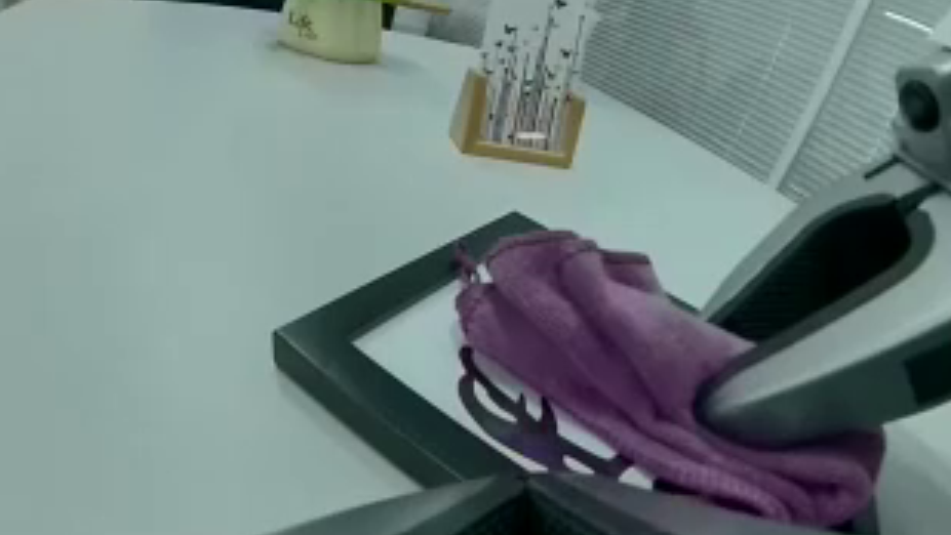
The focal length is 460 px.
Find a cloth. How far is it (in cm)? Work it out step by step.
Pixel: (617, 355)
Opposite edges: (619, 455), (707, 321)
Apparent size = √((707 - 619)² + (455 - 321)²) = 160 px
True size ≈ 5.1 cm
Depth = focal length · true size / apparent size = 460 · 5.1 / 160 = 14.7 cm
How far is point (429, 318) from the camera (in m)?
0.169
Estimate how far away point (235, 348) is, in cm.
13.5
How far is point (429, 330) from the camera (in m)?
0.163
